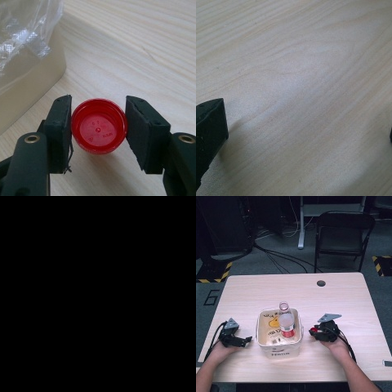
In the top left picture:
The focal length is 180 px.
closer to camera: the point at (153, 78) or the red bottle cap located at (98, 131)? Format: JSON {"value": "red bottle cap located at (98, 131)"}
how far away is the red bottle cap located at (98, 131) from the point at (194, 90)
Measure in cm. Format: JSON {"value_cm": 10.7}
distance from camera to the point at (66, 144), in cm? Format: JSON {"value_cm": 7.8}
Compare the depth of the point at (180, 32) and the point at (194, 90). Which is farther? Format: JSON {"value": "point at (180, 32)"}
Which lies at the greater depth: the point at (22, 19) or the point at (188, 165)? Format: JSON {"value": "point at (22, 19)"}
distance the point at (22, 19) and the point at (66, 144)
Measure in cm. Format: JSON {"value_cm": 7.1}
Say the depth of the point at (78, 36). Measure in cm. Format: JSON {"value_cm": 20.0}
